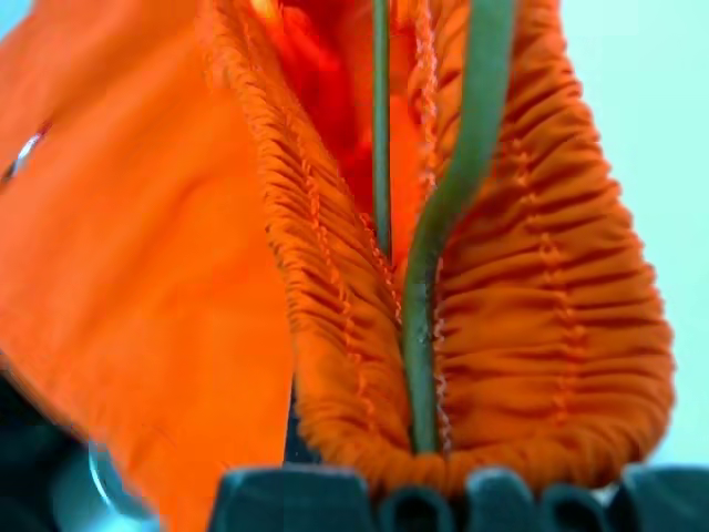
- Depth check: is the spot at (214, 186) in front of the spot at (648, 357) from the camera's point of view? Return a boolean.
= False
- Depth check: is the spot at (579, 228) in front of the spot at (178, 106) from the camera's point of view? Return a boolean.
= True
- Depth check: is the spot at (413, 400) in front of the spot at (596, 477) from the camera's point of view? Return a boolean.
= False
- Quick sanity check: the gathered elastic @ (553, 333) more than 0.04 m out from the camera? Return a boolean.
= True
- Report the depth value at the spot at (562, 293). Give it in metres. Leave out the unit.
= 0.101
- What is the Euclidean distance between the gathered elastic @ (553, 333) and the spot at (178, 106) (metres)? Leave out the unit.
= 0.166
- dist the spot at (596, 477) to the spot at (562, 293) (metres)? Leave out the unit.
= 0.039
